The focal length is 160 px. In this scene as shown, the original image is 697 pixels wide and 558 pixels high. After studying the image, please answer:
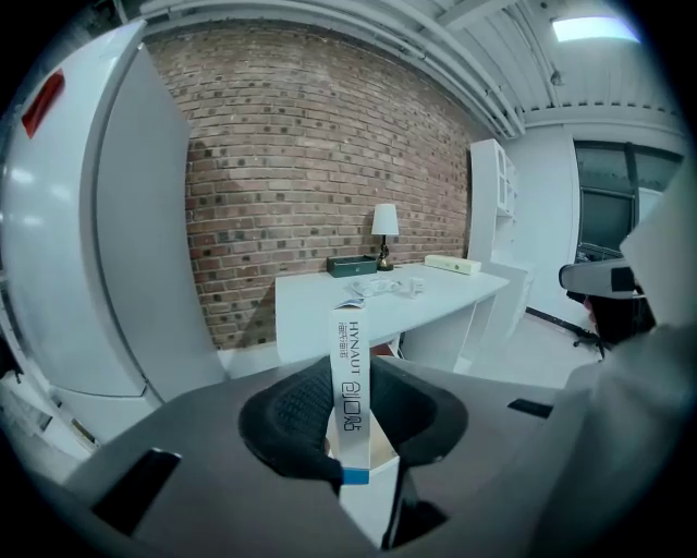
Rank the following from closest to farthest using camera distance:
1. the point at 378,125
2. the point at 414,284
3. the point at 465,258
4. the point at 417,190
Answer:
1. the point at 414,284
2. the point at 378,125
3. the point at 417,190
4. the point at 465,258

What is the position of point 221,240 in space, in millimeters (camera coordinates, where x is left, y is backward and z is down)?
(634, -688, -181)

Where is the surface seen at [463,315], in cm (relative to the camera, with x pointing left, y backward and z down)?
(-63.1, -79.8, 21.6)

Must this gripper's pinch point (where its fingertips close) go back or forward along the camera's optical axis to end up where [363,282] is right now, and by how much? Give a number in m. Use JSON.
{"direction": "forward", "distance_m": 0.520}

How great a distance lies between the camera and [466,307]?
2.547 ft

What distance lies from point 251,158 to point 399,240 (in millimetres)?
1058

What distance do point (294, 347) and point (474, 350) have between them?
133.1 centimetres

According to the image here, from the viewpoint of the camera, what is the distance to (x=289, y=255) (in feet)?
2.830

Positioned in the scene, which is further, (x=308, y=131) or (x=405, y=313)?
(x=308, y=131)

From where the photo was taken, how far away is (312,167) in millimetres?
789

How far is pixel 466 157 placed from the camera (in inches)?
53.59

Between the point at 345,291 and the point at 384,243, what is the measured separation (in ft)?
1.657

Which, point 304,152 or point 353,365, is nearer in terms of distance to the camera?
point 353,365

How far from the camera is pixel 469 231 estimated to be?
5.356ft

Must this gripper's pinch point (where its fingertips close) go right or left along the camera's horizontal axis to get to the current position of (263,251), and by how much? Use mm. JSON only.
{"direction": "left", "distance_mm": 459}

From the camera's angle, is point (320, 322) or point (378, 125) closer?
point (320, 322)

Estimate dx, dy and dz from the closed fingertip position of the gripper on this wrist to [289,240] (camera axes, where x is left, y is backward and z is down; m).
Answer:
(0.331, -0.732, -0.248)

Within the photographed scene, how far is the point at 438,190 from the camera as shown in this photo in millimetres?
1255

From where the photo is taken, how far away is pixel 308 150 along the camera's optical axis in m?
0.755

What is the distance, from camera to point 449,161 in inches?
49.22

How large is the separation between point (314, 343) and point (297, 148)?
0.936 m

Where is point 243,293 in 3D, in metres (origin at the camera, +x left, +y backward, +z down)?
(0.574, -0.800, 0.092)

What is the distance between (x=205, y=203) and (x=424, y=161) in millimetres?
1514

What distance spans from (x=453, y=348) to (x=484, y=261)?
108.6 cm

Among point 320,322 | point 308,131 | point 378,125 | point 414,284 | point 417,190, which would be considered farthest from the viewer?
point 417,190

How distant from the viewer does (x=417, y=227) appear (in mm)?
1233

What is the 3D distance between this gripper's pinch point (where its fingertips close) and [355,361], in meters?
0.020
